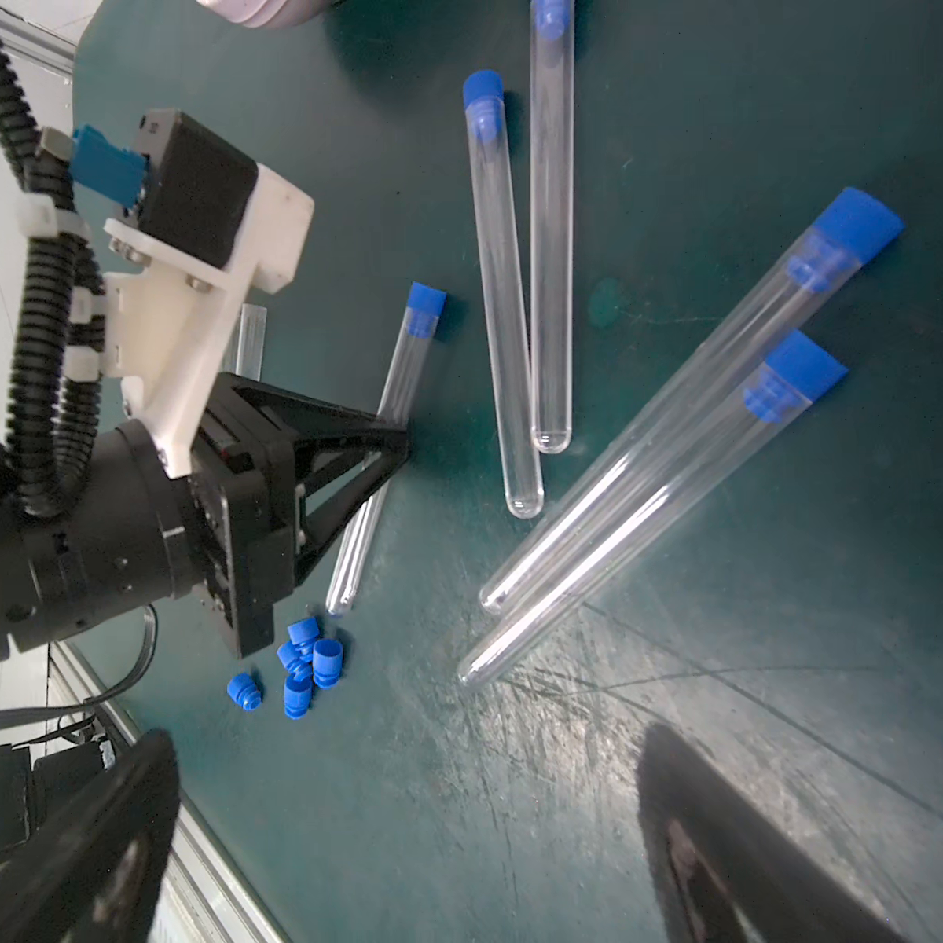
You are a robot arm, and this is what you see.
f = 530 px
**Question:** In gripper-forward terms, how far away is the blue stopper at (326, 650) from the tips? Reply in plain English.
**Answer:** 0.146 m or so.

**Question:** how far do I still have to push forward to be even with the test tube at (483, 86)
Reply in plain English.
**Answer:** 0.192 m more.

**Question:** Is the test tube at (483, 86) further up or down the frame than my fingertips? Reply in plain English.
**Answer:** The test tube at (483, 86) is further up in the frame.

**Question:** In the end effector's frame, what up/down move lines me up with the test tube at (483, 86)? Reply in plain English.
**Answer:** In the end effector's frame, the vertical correction needed to align with the test tube at (483, 86) is 0.118 m up.

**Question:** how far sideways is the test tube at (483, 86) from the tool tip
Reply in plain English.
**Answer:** 0.032 m to the right to line up with the test tube at (483, 86).

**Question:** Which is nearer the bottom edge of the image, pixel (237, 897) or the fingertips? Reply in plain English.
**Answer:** Pixel (237, 897) is nearer the bottom of the image than the fingertips.

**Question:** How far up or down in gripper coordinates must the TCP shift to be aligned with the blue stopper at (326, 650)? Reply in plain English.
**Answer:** The up/down move of the end effector in its own frame that lines it up with the blue stopper at (326, 650) is 0.122 m down.

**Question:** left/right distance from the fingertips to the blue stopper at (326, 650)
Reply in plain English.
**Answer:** Roughly 0.039 m to the left.

